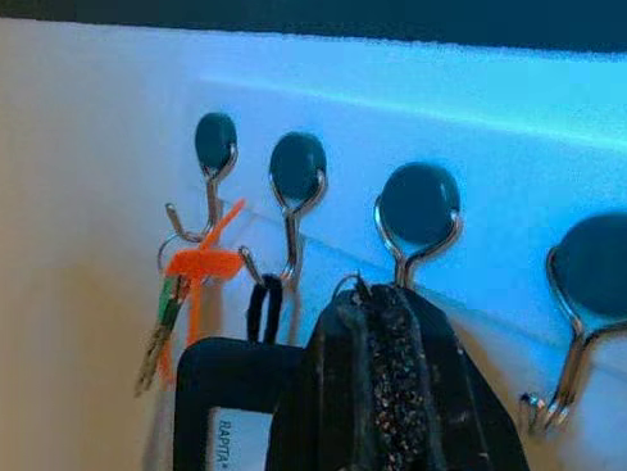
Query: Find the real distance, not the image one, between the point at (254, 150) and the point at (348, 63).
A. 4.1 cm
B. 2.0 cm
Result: A. 4.1 cm
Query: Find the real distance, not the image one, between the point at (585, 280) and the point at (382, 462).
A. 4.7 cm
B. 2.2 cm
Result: A. 4.7 cm
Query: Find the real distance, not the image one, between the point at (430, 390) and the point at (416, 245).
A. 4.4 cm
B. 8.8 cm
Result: A. 4.4 cm
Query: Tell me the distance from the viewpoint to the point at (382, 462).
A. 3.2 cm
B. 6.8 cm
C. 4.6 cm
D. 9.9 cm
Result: B. 6.8 cm
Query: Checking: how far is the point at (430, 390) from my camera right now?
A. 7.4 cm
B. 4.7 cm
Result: A. 7.4 cm
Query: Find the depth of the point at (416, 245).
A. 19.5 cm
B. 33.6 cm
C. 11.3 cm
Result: C. 11.3 cm
